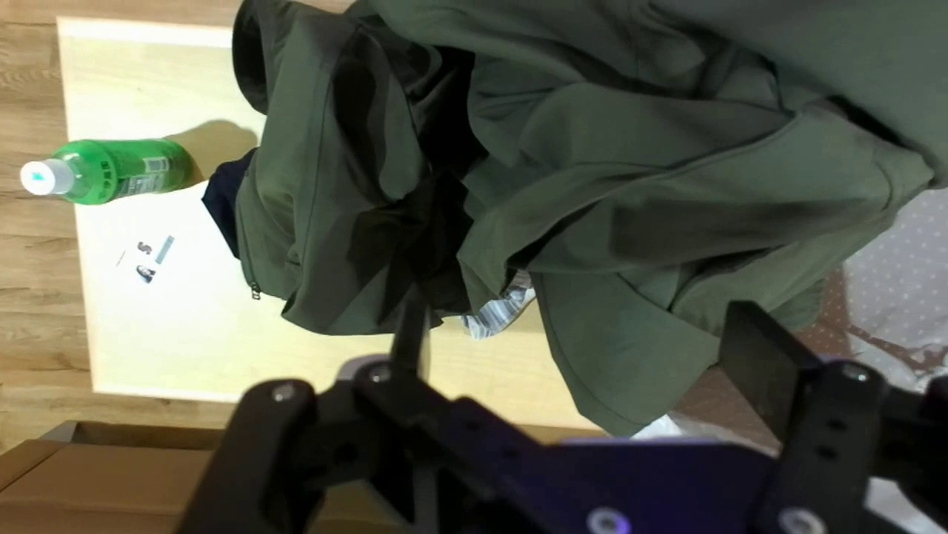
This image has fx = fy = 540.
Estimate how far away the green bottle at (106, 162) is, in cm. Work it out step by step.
True span ≈ 6.3 cm
Opposite edges: (106, 141), (107, 201)
Span in pixels = √((107 − 106)² + (201 − 141)²) = 60 px
Depth = focal length × true span ÷ span in pixels = 540 × 6.3 ÷ 60 = 56.7 cm
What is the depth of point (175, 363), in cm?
75.7
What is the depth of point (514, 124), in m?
0.34
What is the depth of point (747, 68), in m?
0.24
